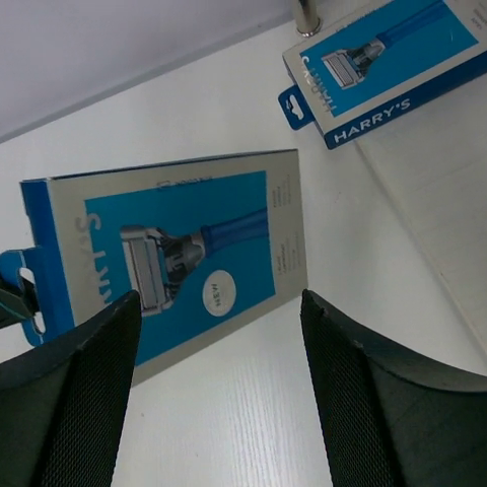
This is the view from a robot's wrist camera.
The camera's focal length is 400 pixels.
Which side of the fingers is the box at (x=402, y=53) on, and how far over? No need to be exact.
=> Relative to the jaws, the side-to-side position of the box at (x=402, y=53) is 17 centimetres to the right.
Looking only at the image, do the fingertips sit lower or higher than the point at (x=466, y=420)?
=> In the image, the fingertips appear higher than the point at (x=466, y=420).
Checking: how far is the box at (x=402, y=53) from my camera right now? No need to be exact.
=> The box at (x=402, y=53) is at a depth of 36 centimetres.
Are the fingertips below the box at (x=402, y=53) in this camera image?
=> Yes.
